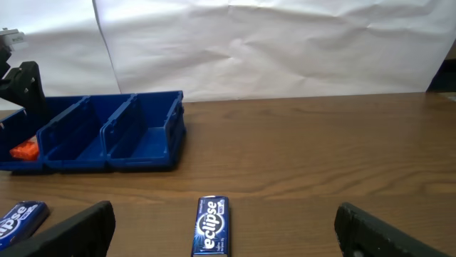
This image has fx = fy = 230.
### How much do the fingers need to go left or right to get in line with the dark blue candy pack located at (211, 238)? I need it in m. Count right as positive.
-0.018

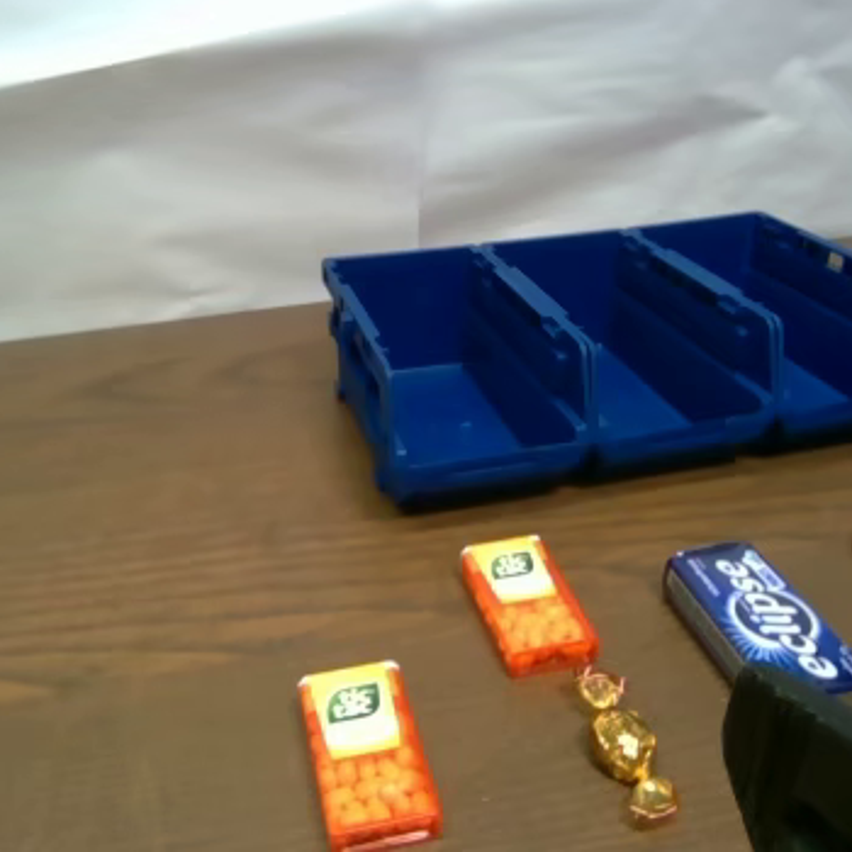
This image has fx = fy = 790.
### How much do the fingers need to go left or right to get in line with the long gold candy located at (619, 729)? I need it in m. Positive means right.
0.092

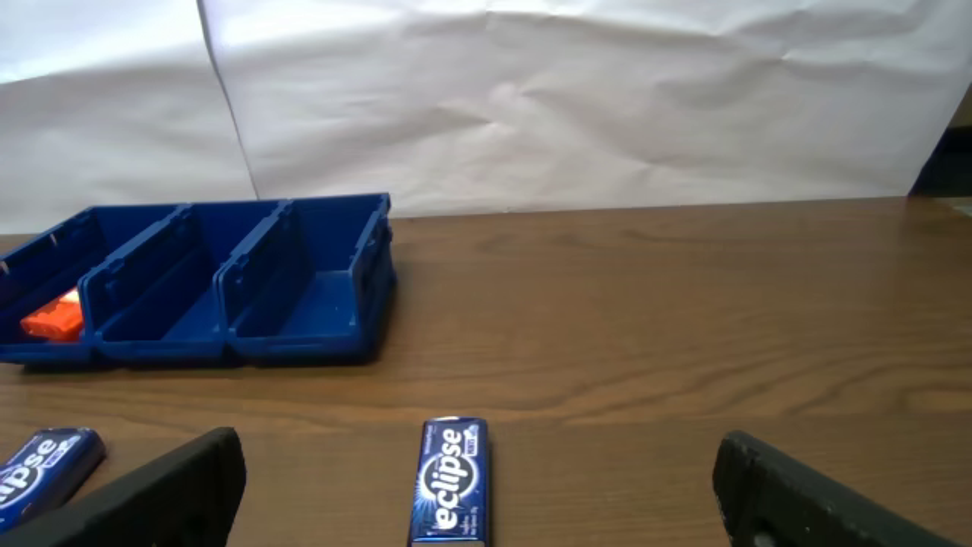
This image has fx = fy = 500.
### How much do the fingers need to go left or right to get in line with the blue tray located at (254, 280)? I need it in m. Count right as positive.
-0.181

